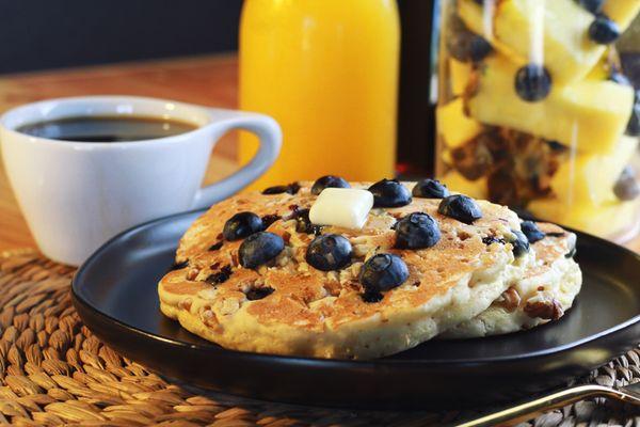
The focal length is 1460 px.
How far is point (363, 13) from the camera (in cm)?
65.5
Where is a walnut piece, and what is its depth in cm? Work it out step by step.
Position in the image: (544, 309)
Edge pixels: (525, 305), (563, 311)
Size in pixels = sqrt((563 - 525)**2 + (311 - 305)**2) = 38 px
Real size ~ 1.3 cm
Depth = focal length * real size / size in pixels = 1460 * 1.3 / 38 = 49.9 cm
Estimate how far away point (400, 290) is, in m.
0.45
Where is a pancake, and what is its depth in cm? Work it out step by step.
Position in the image: (337, 295)
Edge pixels: (158, 291), (532, 259)
Size in pixels = sqrt((532 - 158)**2 + (291 - 259)**2) = 375 px
Real size ~ 11.9 cm
Depth = focal length * real size / size in pixels = 1460 * 11.9 / 375 = 46.3 cm
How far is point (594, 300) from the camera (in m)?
0.51
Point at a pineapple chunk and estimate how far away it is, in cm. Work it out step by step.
Position in the image: (558, 111)
Edge pixels: (475, 94), (626, 122)
Size in pixels = sqrt((626 - 475)**2 + (122 - 94)**2) = 154 px
Real size ~ 6.4 cm
Depth = focal length * real size / size in pixels = 1460 * 6.4 / 154 = 60.7 cm
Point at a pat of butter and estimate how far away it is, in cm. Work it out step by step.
Position in the image: (341, 207)
Edge pixels: (309, 211), (372, 204)
Size in pixels = sqrt((372 - 309)**2 + (211 - 204)**2) = 63 px
Real size ~ 2.1 cm
Depth = focal length * real size / size in pixels = 1460 * 2.1 / 63 = 48.7 cm
